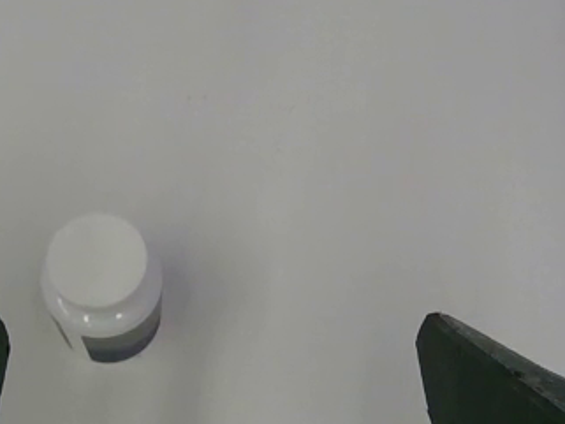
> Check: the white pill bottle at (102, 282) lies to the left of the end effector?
yes
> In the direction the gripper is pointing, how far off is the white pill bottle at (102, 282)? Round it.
8 centimeters
